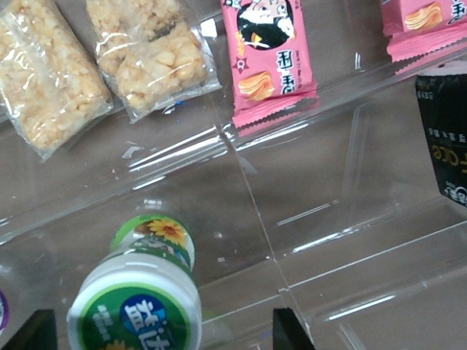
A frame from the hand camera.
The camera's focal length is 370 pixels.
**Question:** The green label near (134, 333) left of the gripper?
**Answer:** yes

